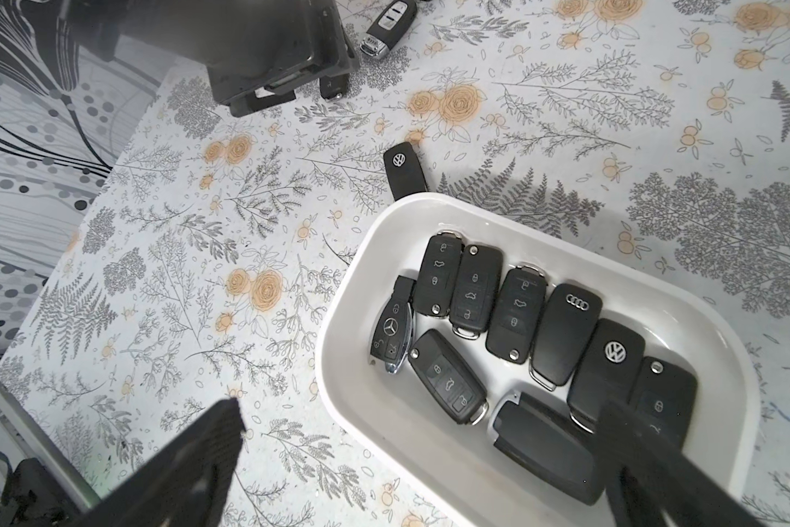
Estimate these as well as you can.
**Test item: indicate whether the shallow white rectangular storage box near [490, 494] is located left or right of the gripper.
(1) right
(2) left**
(1) right

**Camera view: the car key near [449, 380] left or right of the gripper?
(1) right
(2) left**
(1) right

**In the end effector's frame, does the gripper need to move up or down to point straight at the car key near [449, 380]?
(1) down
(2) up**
(1) down

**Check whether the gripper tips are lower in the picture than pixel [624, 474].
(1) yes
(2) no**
(2) no

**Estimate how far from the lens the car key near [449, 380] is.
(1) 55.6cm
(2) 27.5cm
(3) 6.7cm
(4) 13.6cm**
(2) 27.5cm

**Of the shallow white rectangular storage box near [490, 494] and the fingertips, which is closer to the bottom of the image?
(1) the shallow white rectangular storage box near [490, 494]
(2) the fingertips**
(1) the shallow white rectangular storage box near [490, 494]

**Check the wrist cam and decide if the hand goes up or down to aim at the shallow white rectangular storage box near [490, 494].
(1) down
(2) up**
(1) down

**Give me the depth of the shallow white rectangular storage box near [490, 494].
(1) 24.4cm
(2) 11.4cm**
(1) 24.4cm

